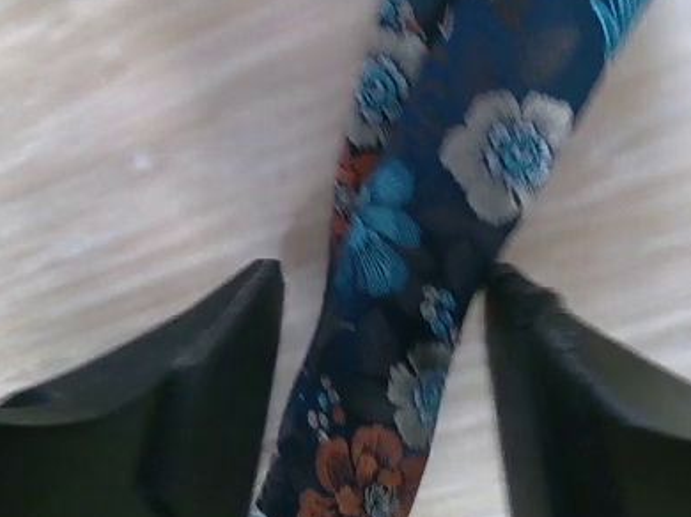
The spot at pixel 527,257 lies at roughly 147 mm from the camera.
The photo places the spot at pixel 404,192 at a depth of 126 mm.
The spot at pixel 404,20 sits 127 mm from the camera.
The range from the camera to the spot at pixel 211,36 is 142 mm.
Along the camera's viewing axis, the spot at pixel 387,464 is 145 mm out.
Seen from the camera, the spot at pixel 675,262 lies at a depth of 140 mm.
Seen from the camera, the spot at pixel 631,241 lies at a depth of 140 mm.
